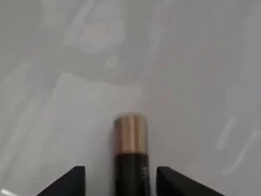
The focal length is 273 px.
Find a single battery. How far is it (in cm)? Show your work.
Pixel: (130, 180)
Opposite edges: (113, 178), (148, 177)
Size in the image = √((148 − 113)² + (178 − 177)²) = 35 px
Actual size ≈ 1.4 cm
Distance from the camera = focal length × actual size ÷ size in the image = 273 × 1.4 ÷ 35 = 10.9 cm
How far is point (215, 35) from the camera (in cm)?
15.0
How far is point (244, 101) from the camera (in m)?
0.14
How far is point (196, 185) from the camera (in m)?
0.09
